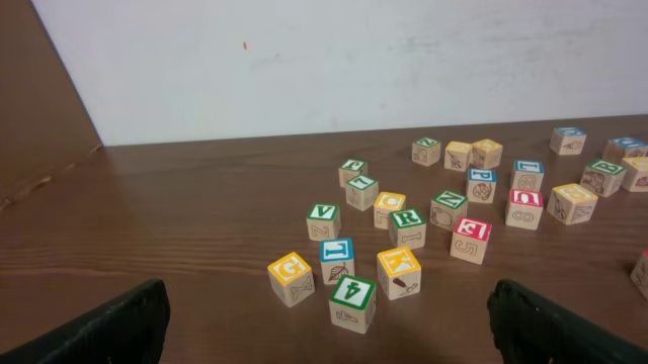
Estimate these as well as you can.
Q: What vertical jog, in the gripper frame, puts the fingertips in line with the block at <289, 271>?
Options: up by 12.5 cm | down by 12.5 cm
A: down by 12.5 cm
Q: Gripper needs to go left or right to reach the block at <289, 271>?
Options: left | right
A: left
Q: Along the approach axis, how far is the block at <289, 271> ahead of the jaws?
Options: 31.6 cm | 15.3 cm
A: 15.3 cm
